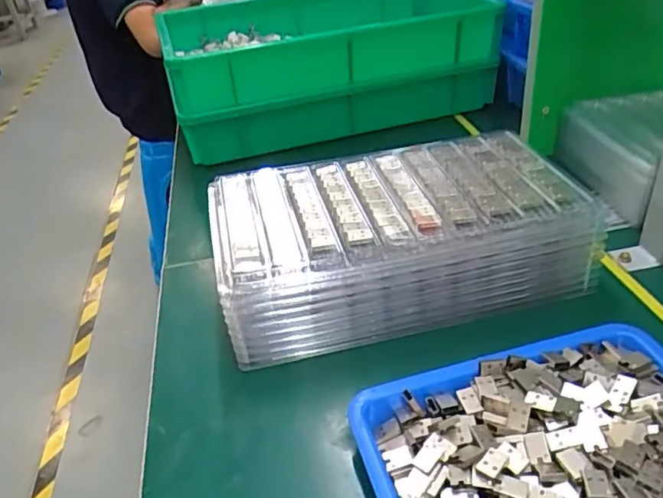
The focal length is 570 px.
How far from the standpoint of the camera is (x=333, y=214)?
1.531 ft

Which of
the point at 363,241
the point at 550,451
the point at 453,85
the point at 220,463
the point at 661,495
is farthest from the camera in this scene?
the point at 453,85

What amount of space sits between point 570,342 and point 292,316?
0.645ft

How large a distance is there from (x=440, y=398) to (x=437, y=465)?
52 mm

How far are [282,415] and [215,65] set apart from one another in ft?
1.70

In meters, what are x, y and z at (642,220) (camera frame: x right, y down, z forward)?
(0.283, -0.026, 0.521)

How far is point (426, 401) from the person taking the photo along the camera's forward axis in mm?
372

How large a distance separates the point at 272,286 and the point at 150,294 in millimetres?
1782

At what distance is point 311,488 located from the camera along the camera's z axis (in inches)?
13.83

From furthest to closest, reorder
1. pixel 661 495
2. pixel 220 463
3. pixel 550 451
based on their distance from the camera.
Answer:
pixel 220 463
pixel 550 451
pixel 661 495

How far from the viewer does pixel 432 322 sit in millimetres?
456

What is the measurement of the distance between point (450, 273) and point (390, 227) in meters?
0.06

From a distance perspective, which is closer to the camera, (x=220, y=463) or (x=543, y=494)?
(x=543, y=494)

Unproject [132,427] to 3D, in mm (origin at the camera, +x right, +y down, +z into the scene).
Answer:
(-621, 556, 1787)

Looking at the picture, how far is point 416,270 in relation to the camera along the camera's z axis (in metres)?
0.42

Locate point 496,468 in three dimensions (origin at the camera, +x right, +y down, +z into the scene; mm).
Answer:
(93, 124, 323)

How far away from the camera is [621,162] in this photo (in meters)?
0.55

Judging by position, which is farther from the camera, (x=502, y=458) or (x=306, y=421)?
(x=306, y=421)

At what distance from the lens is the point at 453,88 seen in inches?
30.04

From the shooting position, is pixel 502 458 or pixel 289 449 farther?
pixel 289 449

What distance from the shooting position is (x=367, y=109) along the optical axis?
2.442 ft

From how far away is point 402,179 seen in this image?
19.67 inches

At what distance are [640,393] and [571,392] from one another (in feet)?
0.13
